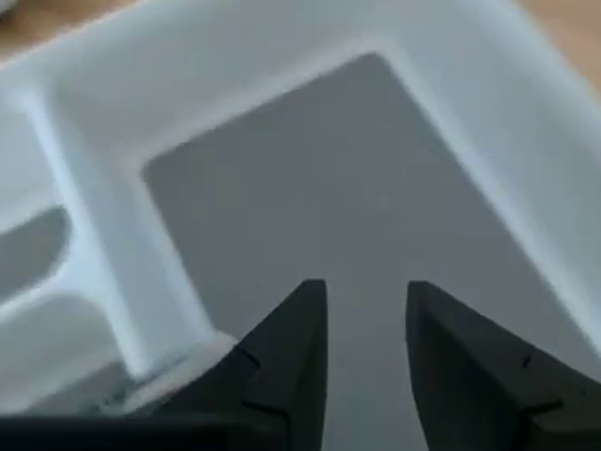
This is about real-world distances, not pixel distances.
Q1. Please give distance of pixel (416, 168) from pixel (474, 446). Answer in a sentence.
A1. The straight-line distance between pixel (416, 168) and pixel (474, 446) is 11.8 cm.

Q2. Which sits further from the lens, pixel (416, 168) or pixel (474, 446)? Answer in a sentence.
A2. Comparing pixel (474, 446) with pixel (416, 168), the object at greater depth is pixel (416, 168).

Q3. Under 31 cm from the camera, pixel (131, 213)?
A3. yes

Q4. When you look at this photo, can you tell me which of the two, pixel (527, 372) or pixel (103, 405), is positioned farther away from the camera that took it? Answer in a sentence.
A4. Given pixel (527, 372) and pixel (103, 405), the farther one from the lens is pixel (103, 405).

